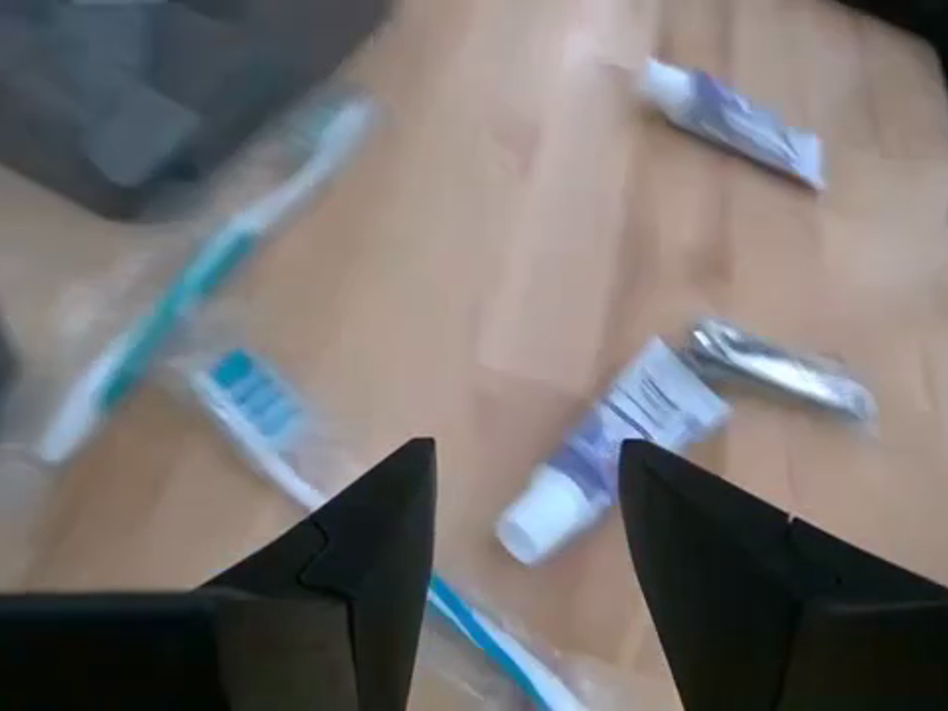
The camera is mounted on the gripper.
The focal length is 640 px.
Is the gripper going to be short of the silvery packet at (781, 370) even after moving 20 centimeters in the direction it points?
no
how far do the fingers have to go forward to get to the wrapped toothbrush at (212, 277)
3.9 inches from the fingertips.
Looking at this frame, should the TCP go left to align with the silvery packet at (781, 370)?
no
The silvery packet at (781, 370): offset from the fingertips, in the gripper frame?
The gripper should go 4.0 inches to the right, 1.1 inches down and 4.8 inches forward.
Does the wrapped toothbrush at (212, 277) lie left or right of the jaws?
That's left.
